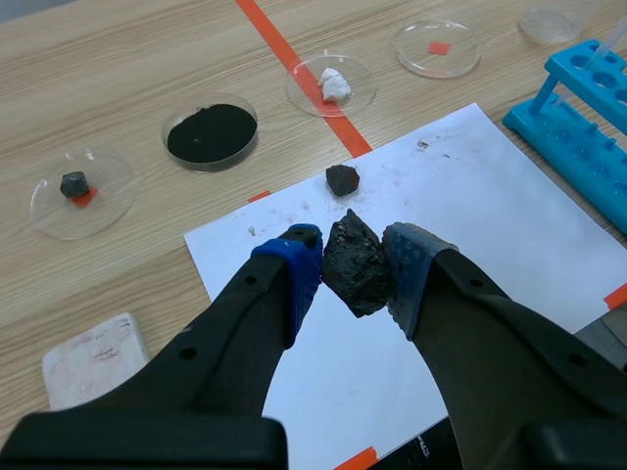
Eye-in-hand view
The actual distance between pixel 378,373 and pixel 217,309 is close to 19.3 cm.
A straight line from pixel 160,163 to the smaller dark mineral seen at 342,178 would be 16.5 cm long.
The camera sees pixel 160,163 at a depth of 34.5 cm.
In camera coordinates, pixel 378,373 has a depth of 25.6 cm.
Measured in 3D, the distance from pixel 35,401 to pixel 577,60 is 46.4 cm.
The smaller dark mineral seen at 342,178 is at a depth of 31.6 cm.
